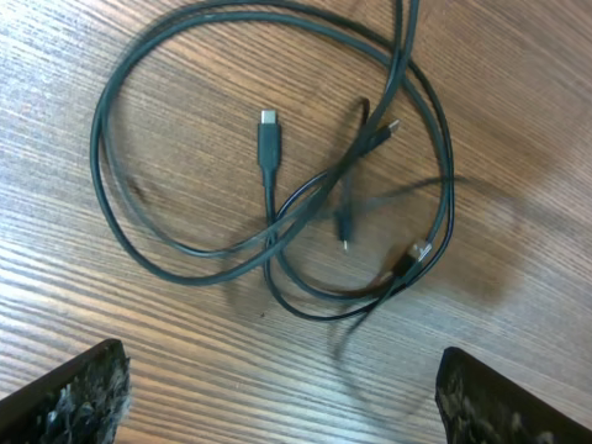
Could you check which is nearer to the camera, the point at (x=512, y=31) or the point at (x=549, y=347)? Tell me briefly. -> Pretty sure it's the point at (x=512, y=31).
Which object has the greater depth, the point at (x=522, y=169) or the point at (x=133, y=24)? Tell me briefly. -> The point at (x=522, y=169) is further away.
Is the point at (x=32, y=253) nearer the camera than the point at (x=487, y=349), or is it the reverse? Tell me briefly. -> The point at (x=32, y=253) is closest.
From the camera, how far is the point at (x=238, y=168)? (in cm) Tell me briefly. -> It's 22.0 centimetres away.
